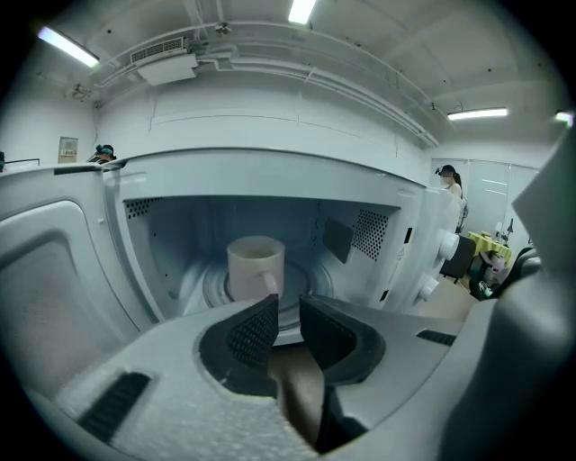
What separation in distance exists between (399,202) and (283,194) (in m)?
0.131

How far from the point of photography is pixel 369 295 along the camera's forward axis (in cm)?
18.0

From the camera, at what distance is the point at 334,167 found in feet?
0.318

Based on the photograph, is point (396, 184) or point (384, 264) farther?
point (384, 264)

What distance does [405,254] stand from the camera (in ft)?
0.515

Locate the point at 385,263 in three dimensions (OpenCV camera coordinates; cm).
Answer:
(13.0, 4.6, 15.7)

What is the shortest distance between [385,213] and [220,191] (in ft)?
0.616

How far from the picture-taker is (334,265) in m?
0.281

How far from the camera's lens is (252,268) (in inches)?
6.09

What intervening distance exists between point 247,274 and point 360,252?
17.6 centimetres

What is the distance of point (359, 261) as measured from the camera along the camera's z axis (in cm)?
20.9

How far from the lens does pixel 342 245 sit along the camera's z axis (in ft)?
0.853

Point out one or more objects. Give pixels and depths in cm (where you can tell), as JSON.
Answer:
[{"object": "cup", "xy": [256, 266], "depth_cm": 15.5}, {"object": "round turntable", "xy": [208, 286]}]

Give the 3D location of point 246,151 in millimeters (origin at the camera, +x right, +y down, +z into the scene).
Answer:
(-29, -52, 82)

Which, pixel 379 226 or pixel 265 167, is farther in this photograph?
pixel 379 226

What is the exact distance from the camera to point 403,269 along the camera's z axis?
0.161 m

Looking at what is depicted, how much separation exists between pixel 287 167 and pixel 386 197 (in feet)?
0.348

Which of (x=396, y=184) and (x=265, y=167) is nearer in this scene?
(x=265, y=167)
